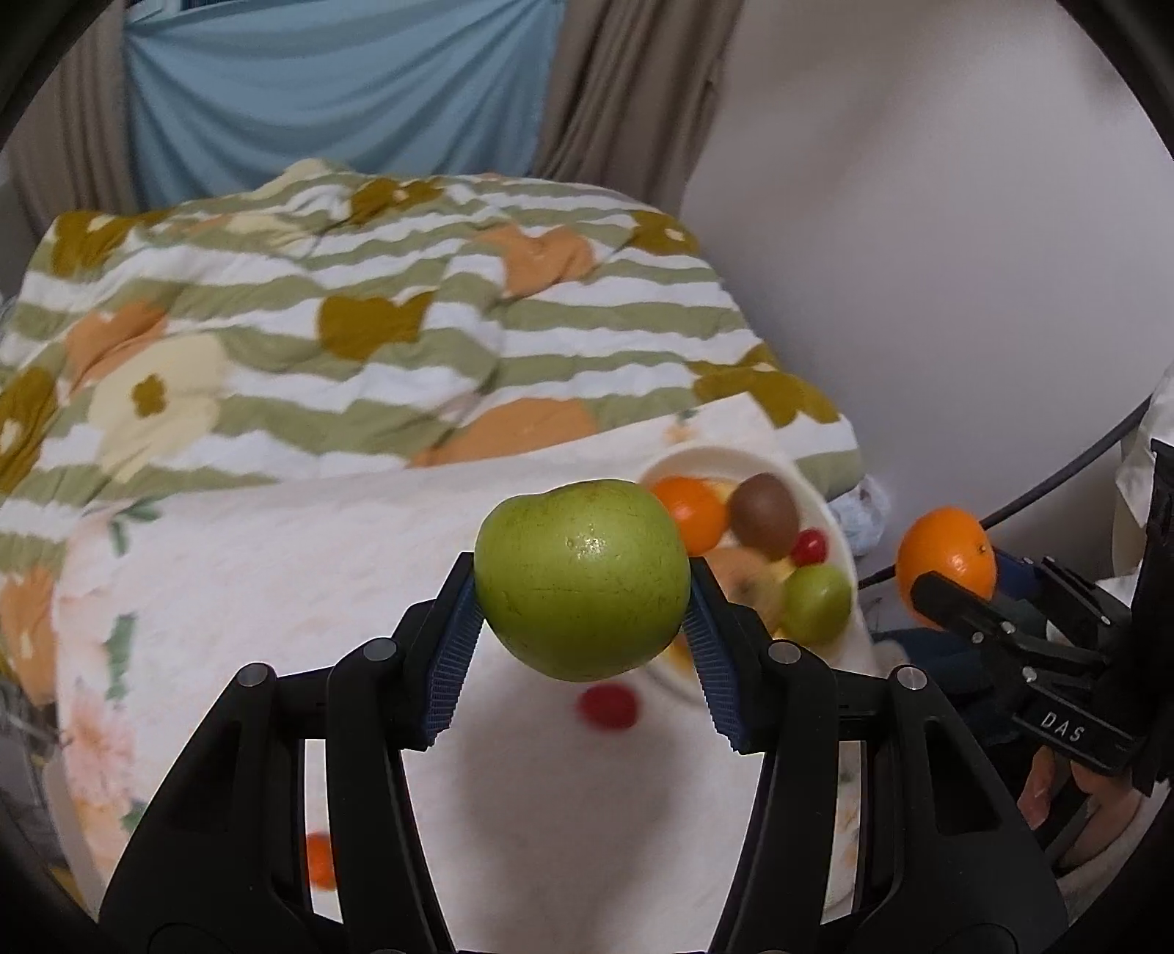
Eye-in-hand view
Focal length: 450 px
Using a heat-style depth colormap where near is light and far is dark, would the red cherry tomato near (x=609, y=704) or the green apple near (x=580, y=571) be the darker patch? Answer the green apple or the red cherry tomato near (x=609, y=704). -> the red cherry tomato
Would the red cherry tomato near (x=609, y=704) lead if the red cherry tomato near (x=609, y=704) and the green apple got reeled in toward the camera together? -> no
